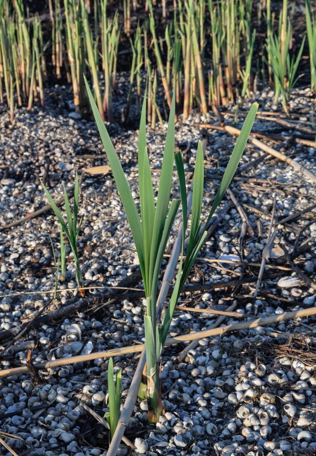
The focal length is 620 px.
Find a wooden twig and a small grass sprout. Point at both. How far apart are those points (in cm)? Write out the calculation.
Wooden twig: at (266, 249), depth ≈ 101.7 cm
Small grass sprout: at (70, 227), depth ≈ 97.2 cm
Gap in the image plane ≈ 31.8 cm
Depth gap = 101.7 - 97.2 = 4.5 cm
Distance = √(gap in the image plane² + depth gap²) = √(31.8² + 4.5²) = 32.1 cm
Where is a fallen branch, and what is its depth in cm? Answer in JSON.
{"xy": [210, 327], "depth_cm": 94.9}
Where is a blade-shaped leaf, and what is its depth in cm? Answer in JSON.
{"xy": [119, 181], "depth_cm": 67.2}
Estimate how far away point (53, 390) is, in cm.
86.0
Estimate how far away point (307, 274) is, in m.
1.055
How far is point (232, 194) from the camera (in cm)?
126.1
